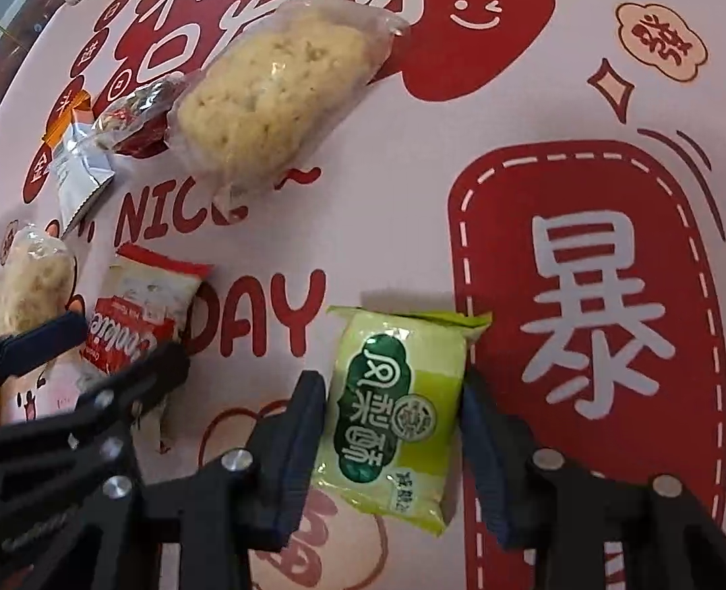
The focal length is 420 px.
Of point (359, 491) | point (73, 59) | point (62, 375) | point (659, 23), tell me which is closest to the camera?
point (359, 491)

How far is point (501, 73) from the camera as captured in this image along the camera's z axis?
0.15 m

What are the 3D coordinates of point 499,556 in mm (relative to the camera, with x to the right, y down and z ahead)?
(43, 87, 111)

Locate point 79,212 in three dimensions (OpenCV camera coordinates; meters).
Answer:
(-0.167, -0.045, 0.197)

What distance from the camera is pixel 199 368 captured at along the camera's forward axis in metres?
0.16

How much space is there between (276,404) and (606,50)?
0.20 m

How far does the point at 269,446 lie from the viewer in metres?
0.08

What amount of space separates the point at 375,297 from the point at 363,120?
0.248 feet

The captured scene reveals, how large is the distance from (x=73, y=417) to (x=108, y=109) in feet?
0.50

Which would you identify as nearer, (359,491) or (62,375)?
(359,491)

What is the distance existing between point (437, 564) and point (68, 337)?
0.19 meters

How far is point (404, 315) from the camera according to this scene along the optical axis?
0.12 metres

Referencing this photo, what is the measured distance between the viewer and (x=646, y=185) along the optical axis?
0.393ft

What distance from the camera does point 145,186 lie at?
196 mm

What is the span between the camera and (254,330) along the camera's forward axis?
155mm

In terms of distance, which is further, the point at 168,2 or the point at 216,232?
the point at 168,2

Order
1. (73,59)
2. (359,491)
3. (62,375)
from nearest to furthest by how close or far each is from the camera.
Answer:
(359,491) → (62,375) → (73,59)

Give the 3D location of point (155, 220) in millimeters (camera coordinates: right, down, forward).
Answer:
(-105, -36, 187)

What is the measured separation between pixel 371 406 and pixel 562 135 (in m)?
0.12

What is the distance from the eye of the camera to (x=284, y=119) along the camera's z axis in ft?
0.48

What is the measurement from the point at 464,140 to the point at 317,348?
3.72 inches

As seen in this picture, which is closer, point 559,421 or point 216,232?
point 559,421

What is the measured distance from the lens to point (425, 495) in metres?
0.10
